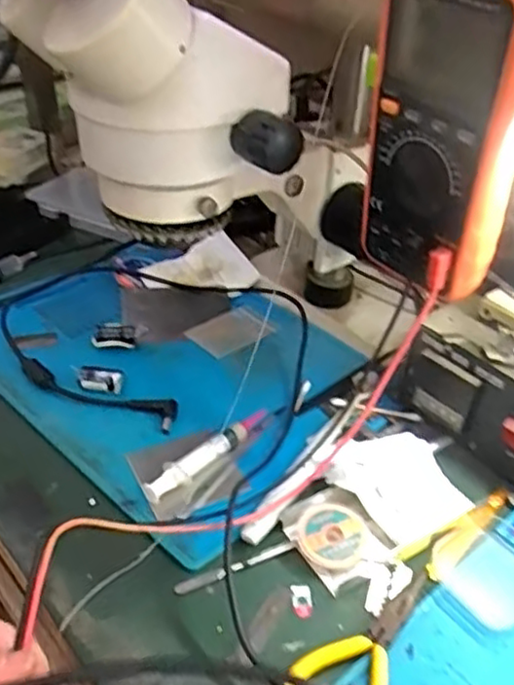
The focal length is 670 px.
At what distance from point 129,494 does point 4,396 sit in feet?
0.46

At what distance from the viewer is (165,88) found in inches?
14.07

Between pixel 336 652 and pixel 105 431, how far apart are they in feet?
0.75

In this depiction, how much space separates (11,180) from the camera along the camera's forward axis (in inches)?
30.93

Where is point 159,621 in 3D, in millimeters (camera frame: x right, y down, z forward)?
(-56, 159, 380)

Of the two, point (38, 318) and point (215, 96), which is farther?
point (38, 318)

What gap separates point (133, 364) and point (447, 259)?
0.28 m

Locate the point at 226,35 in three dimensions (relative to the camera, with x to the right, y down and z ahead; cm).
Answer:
(-1.6, -16.6, 36.9)

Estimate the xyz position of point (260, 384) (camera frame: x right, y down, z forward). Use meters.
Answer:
(0.003, 0.035, 0.560)

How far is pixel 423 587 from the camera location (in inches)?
15.61

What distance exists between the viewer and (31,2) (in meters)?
0.37

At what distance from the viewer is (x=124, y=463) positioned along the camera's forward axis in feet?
1.53

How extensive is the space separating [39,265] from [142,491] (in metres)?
0.33

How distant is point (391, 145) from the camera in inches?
15.49

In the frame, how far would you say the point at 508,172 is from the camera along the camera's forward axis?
0.37 metres

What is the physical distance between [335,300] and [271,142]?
253 millimetres

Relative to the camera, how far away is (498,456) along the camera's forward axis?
46.5cm

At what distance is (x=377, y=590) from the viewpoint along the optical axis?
1.307 feet

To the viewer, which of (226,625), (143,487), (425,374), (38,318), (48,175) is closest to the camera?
(226,625)

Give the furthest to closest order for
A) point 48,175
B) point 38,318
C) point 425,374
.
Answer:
point 48,175 → point 38,318 → point 425,374

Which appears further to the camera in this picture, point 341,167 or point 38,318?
point 38,318

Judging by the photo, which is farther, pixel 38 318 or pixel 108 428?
pixel 38 318

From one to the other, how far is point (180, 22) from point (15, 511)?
311mm
